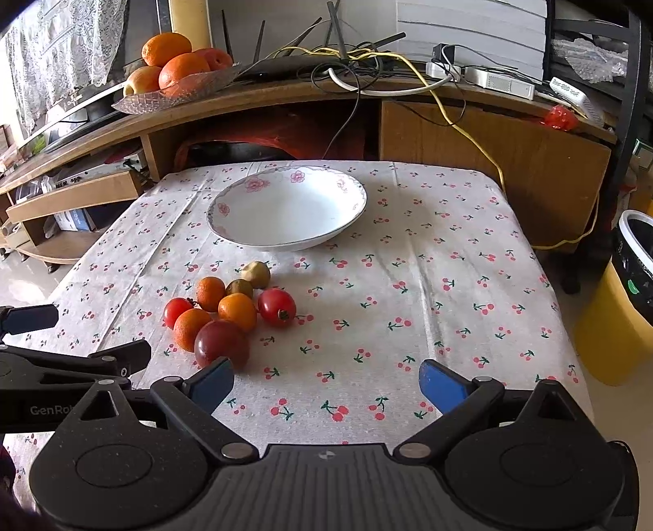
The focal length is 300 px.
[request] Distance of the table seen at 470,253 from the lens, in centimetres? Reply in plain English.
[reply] The depth of the table seen at 470,253 is 29.3 centimetres.
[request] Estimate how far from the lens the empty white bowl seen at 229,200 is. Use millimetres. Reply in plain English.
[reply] The empty white bowl seen at 229,200 has a depth from the camera of 365 millimetres.
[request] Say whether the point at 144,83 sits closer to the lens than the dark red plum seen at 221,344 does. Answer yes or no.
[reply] No.
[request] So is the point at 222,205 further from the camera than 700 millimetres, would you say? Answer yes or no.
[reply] No.
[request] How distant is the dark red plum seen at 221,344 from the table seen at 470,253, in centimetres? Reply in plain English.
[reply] Going straight from the table seen at 470,253 to the dark red plum seen at 221,344 covers 25.3 centimetres.
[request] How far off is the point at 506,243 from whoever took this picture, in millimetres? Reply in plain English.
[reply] The estimated depth of the point at 506,243 from the camera is 301 millimetres.
